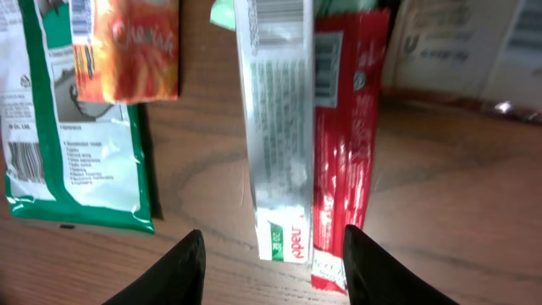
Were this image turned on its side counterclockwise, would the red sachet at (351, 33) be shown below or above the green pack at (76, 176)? above
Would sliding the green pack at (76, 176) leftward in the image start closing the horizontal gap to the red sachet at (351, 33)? no
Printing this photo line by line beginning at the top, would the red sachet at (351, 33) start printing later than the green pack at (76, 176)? no
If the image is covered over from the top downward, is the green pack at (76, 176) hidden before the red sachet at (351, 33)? no
